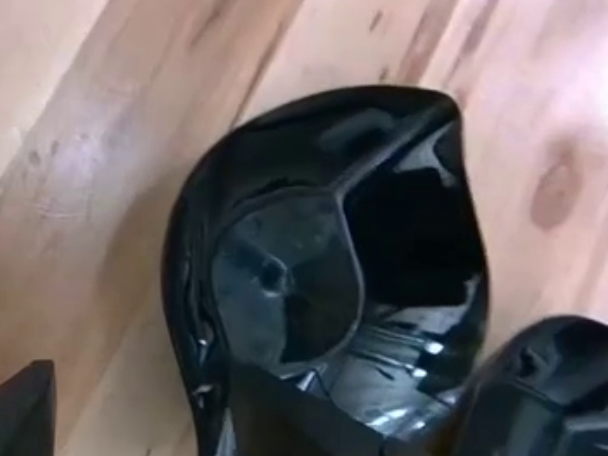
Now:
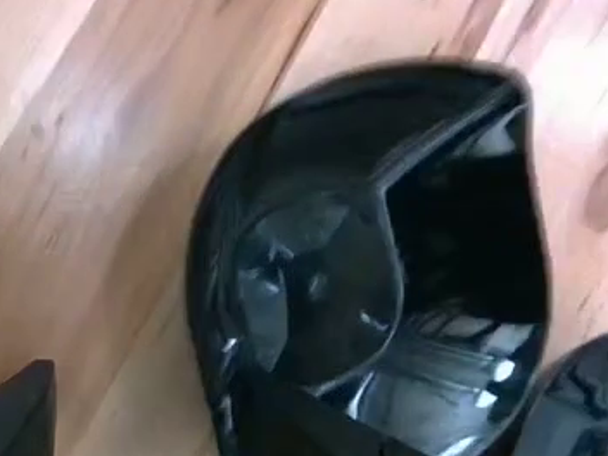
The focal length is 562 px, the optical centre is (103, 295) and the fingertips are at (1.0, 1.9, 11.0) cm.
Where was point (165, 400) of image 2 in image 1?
[152, 386]
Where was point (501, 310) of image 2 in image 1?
[444, 299]
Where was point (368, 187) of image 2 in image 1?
[327, 196]
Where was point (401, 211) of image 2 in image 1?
[357, 216]
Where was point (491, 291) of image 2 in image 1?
[433, 282]
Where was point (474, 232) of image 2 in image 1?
[414, 231]
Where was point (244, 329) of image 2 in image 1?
[219, 322]
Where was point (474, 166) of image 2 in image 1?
[411, 175]
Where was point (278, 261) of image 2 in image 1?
[249, 262]
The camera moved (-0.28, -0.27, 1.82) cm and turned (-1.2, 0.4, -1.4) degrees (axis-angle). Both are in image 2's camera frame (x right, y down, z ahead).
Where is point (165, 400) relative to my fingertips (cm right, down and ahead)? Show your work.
Same point in image 1: (152, 386)
Lens distortion: small
Without the rotation = (152, 386) rotated by (1.2, -0.4, 1.4) degrees = (146, 375)
Parallax in y = 375 − 400 = -25 px
Pixels from centre = 375 − 295 = 80 px
Depth = (focal length × move down − pixels from centre × move ahead) ÷ parallax = (562 × (-0.27) − 80 × 1.82) ÷ (-25) = (-151.74 − 145.6) ÷ (-25) = -297.34 ÷ (-25) = 11.9 cm
Right of the camera = (x − centre x) × depth ÷ focal length = (165 − 103) × 11.9 ÷ 562 = 1.3 cm
Down from the camera = (y − centre y) × depth ÷ focal length = (400 − 295) × 11.9 ÷ 562 = 2.2 cm
Offset = (right, down, depth) − fingertips = (1.3, 2.2, 11.9) − (1.0, 1.9, 11.0) = (0.3, 0.3, 0.9) cm
Between the fingers? maybe
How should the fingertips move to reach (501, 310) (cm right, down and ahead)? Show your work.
Same point in image 1: (444, 299)
Lens distortion: small
Without the rotation = (444, 299) rotated by (1.2, -0.4, 1.4) degrees = (439, 295)
Parallax in x = 439 − 501 = -62 px
Pixels from centre = 439 − 103 = 336 px
Depth = (focal length × move right − pixels from centre × move ahead) ÷ parallax = (562 × (-0.28) − 336 × 1.82) ÷ (-62) = (-157.36 − 611.52) ÷ (-62) = -768.88 ÷ (-62) = 12.4 cm
Right of the camera = (x − centre x) × depth ÷ focal length = (501 − 103) × 12.4 ÷ 562 = 8.8 cm
Down from the camera = (y − centre y) × depth ÷ focal length = (310 − 295) × 12.4 ÷ 562 = 0.3 cm
Offset = (right, down, depth) − fingertips = (8.8, 0.3, 12.4) − (1.0, 1.9, 11.0) = (7.8, -1.6, 1.4) cm
Between the fingers? no
